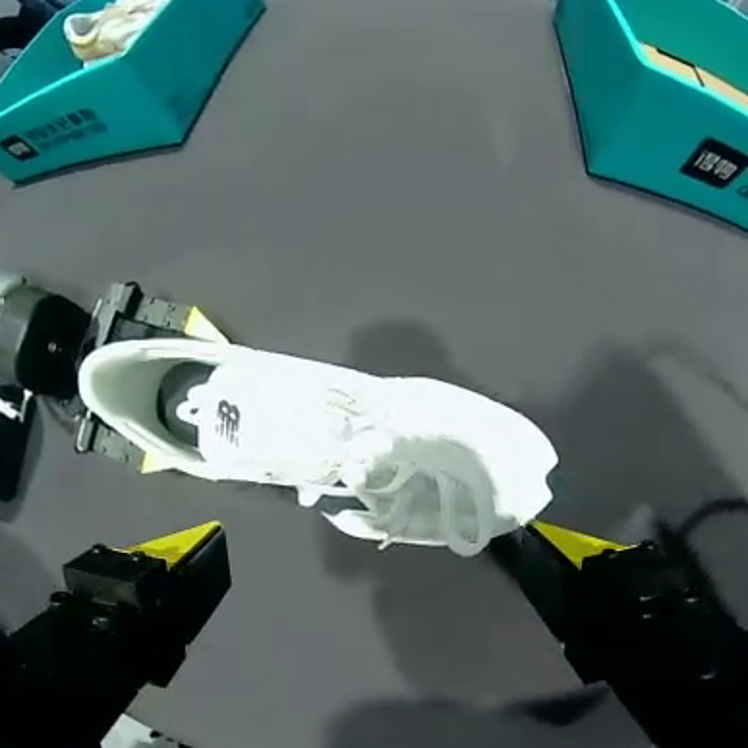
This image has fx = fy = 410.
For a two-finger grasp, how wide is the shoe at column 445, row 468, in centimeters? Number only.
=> 7.7
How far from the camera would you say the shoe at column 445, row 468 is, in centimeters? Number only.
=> 20.9
